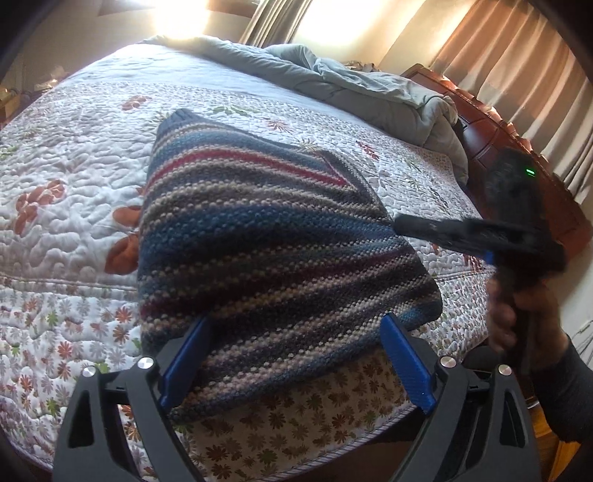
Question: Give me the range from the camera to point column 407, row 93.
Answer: Roughly 816 millimeters

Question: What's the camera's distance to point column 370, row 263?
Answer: Roughly 182 millimeters

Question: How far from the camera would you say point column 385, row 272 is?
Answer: Roughly 188 millimeters

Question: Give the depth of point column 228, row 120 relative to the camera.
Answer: Roughly 384 millimeters

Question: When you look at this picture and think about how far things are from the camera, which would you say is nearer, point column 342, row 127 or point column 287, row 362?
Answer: Point column 287, row 362

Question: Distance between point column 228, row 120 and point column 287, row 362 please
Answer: Roughly 440 millimeters

